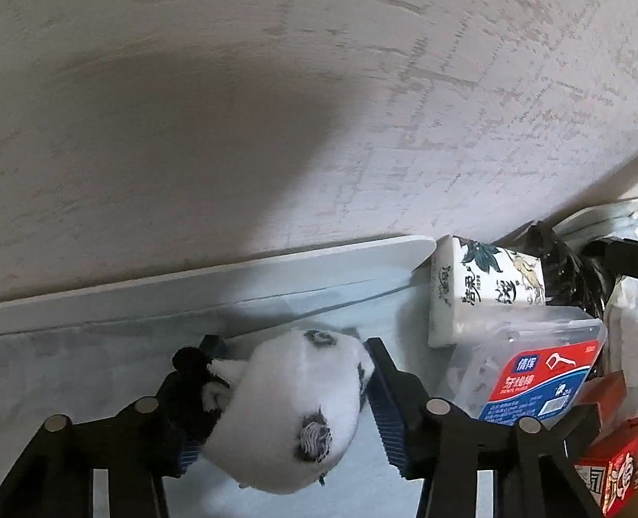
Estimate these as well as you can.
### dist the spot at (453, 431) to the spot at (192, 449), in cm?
7 centimeters

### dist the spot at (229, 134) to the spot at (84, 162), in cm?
4 centimeters

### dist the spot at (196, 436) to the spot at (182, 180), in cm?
7 centimeters

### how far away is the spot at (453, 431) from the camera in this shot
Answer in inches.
3 inches

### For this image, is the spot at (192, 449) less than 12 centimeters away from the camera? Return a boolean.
true

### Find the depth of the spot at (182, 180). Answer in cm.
8 centimeters

